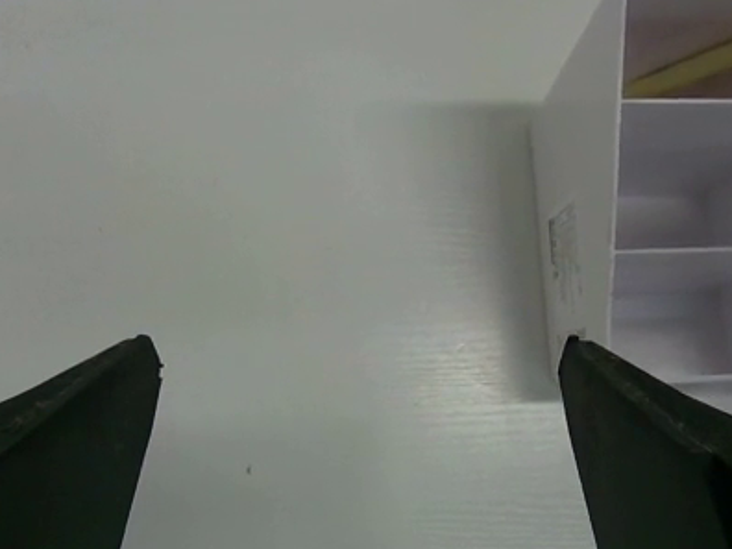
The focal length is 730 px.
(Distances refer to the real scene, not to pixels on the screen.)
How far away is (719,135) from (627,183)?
67mm

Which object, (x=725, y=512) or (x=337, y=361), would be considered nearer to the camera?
(x=725, y=512)

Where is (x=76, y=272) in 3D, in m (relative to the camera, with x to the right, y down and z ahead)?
(-0.135, -0.001, 0.343)

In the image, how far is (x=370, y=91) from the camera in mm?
369

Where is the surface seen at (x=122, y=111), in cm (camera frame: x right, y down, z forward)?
(-12.0, -8.1, 36.0)

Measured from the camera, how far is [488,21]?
380 millimetres

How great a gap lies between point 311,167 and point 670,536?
0.289 metres

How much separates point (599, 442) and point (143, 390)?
8.6 cm

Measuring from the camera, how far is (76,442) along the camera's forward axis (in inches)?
4.43

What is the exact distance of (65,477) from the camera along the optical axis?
108 millimetres

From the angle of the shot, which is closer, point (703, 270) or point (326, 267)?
point (703, 270)

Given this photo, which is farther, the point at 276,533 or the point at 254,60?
the point at 254,60

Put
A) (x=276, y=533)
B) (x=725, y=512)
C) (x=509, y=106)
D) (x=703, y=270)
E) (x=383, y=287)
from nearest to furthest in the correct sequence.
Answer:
(x=725, y=512) < (x=703, y=270) < (x=276, y=533) < (x=383, y=287) < (x=509, y=106)

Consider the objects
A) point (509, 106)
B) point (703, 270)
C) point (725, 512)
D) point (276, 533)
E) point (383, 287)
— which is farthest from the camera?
point (509, 106)

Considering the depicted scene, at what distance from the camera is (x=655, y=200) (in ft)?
1.178

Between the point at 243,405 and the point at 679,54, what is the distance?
0.815 ft

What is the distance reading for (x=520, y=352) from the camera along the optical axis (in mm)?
346

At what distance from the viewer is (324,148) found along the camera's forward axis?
0.361 m

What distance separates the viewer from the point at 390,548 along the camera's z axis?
0.325 meters

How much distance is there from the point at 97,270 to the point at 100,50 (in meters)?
0.114

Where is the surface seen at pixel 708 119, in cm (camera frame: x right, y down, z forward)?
(12.8, -5.8, 26.4)

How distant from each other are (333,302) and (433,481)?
95mm

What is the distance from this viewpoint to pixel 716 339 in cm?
34.7
